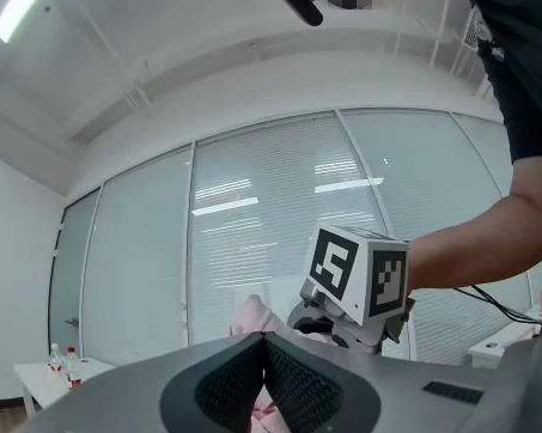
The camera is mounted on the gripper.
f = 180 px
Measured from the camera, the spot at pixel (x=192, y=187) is 1160 mm away.
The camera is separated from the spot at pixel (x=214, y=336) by 753 mm.
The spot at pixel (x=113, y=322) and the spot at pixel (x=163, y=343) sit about 479 mm from each other.
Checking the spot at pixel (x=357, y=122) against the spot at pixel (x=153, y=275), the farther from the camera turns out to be the spot at pixel (x=357, y=122).
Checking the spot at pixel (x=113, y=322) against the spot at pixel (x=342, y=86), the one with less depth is the spot at pixel (x=113, y=322).
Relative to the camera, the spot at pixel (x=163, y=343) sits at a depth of 756 mm.
